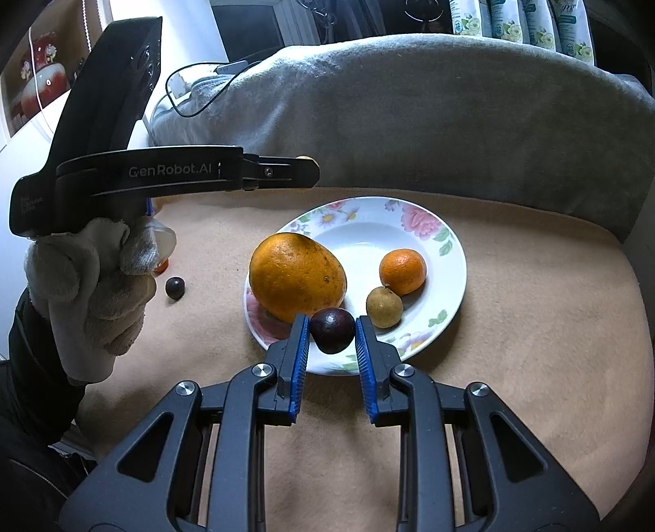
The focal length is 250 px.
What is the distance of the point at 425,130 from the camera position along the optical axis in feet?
0.693

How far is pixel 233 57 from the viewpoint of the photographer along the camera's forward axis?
23.69 inches

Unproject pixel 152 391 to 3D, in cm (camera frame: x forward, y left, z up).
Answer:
(17.5, 17.1, -12.8)

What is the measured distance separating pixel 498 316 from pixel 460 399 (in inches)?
5.04

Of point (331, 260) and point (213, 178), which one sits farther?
point (331, 260)

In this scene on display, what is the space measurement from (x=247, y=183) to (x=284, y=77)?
0.649ft

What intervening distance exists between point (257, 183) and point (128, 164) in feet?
0.226

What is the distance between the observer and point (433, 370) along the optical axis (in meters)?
0.147

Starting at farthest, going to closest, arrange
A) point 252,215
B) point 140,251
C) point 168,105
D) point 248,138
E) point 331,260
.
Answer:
1. point 168,105
2. point 252,215
3. point 248,138
4. point 331,260
5. point 140,251

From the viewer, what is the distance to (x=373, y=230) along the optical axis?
0.795ft

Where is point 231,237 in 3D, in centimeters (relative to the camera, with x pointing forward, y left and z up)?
(32.0, 13.1, 2.9)

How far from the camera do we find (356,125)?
234 millimetres

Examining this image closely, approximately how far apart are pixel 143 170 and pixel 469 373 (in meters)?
0.205

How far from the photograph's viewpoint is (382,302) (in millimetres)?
169

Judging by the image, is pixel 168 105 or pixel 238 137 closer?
pixel 238 137

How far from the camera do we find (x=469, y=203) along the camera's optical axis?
9.31 inches

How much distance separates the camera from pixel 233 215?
1.180 feet
